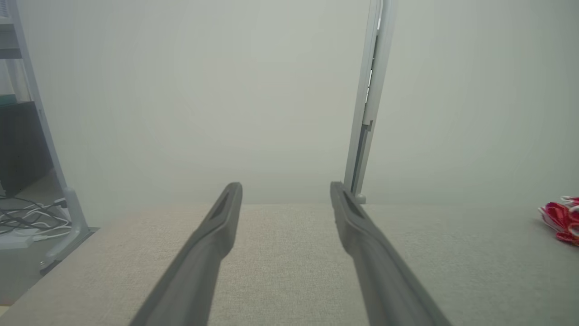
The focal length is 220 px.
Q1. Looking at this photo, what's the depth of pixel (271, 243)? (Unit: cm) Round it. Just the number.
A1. 33

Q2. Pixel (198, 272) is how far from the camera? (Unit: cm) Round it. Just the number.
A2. 6

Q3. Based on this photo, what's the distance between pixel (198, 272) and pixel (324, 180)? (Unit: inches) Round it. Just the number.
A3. 28

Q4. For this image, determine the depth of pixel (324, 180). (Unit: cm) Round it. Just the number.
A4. 75

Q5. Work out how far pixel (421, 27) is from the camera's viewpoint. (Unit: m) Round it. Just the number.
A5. 0.59

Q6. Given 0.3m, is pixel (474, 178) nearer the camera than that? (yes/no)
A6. no

